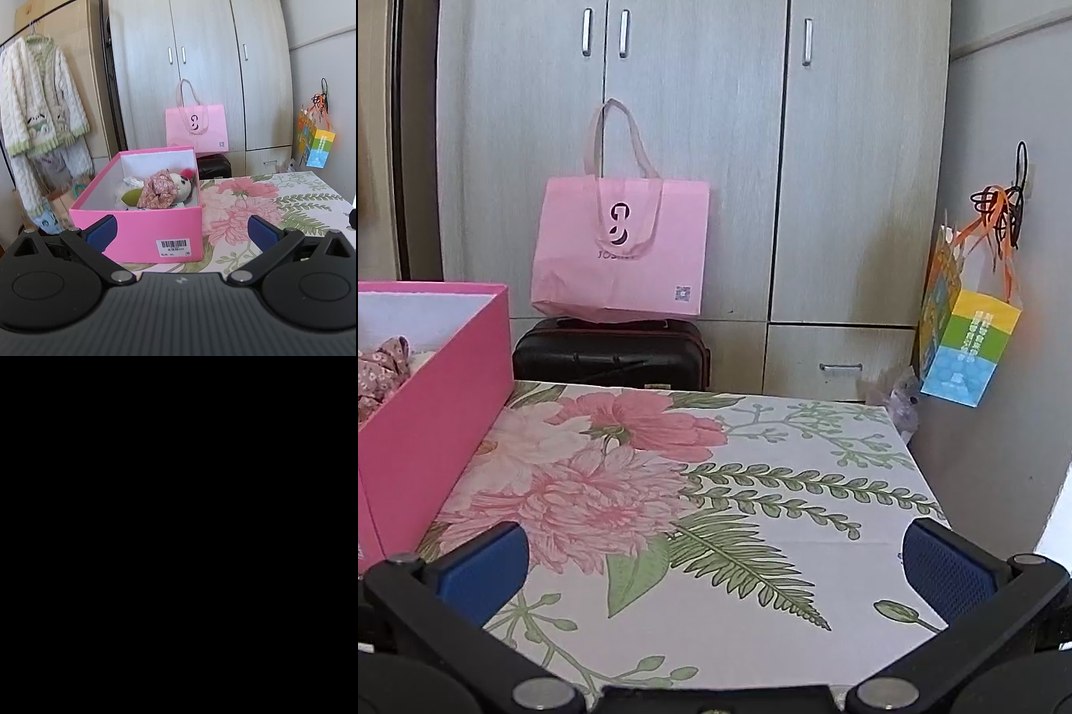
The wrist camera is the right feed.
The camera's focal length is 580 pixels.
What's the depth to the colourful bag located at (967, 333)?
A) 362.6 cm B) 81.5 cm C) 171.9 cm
B

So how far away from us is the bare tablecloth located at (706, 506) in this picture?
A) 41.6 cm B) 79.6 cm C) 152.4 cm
A

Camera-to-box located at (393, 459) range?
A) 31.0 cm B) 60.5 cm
A

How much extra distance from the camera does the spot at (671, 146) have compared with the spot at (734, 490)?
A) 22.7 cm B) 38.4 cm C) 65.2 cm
C

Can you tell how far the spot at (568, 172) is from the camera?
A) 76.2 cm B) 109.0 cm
B

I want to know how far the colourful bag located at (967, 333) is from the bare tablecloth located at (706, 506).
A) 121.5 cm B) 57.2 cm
B

